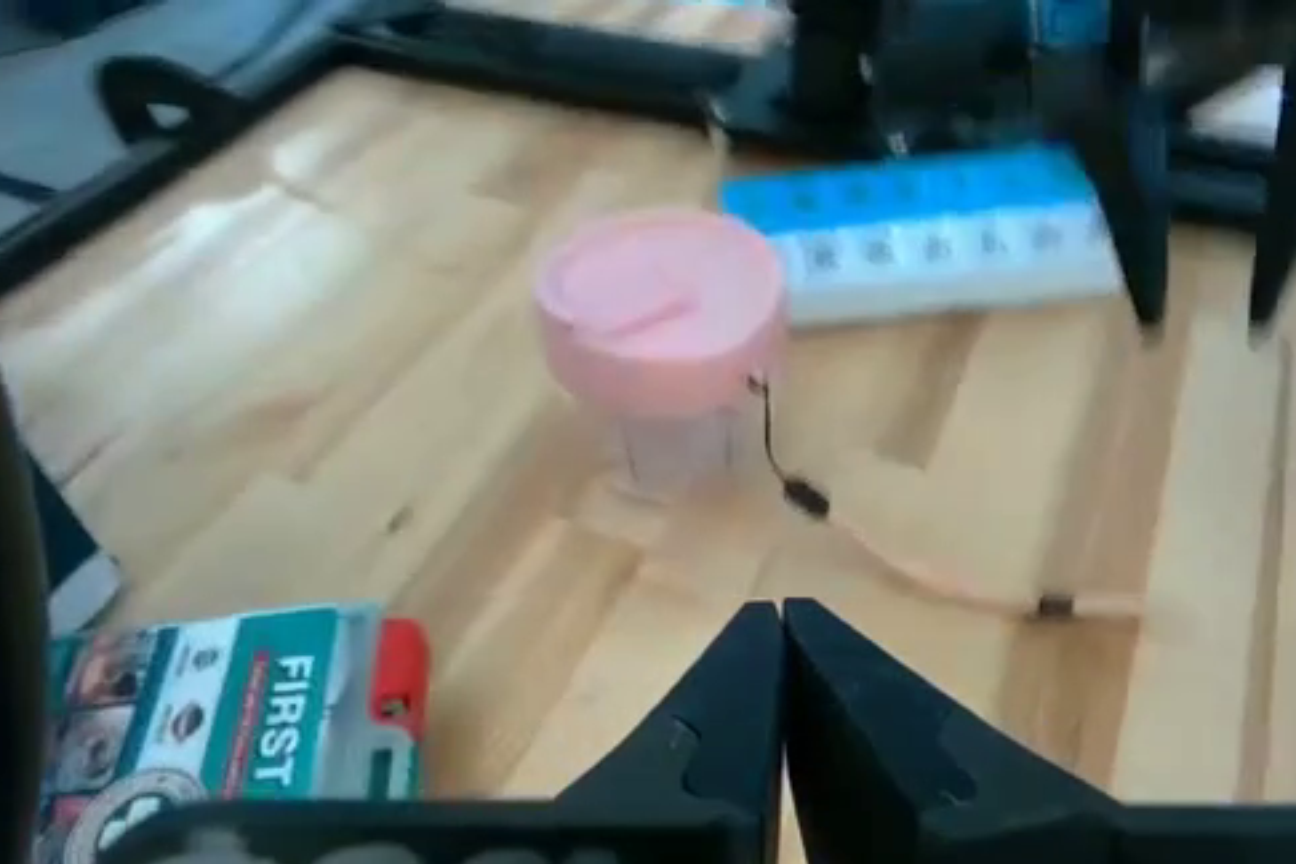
The small bottle is approximately eighty-four millimetres in width.
From where the picture was taken, the small bottle is about three hundred fourteen millimetres away.
